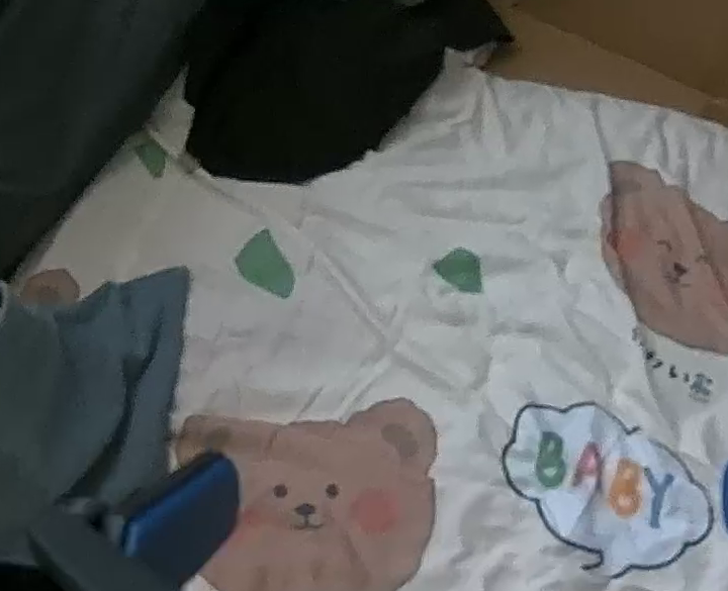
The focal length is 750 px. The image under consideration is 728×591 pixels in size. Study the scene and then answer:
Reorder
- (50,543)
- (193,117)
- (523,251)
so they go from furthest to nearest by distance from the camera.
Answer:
(193,117)
(523,251)
(50,543)

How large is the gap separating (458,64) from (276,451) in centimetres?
53.0

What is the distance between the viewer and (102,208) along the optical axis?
0.804 metres

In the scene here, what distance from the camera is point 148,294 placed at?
70.7 cm

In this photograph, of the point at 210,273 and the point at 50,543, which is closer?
the point at 50,543

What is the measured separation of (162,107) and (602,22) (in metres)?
0.591

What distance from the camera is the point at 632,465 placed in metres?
0.554

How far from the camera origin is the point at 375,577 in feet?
1.821

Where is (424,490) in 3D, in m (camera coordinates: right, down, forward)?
(0.045, 0.157, 0.589)

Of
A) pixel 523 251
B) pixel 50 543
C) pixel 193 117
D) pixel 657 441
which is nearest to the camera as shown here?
pixel 50 543

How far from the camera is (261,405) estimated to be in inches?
25.76

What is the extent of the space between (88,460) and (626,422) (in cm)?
44.2

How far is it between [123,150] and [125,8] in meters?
0.166

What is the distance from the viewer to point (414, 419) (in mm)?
626

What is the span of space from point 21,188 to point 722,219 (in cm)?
72.8

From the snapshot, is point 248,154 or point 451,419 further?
point 248,154

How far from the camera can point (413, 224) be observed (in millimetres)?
741

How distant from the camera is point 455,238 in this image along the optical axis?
72.4cm

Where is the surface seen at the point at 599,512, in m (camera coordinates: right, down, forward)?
(0.175, 0.170, 0.540)

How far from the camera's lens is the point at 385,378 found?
2.146 ft

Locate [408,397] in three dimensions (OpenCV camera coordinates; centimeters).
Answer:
(3.7, 8.7, 64.0)

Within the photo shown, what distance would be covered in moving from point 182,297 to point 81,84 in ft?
0.918

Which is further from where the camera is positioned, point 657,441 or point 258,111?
point 258,111
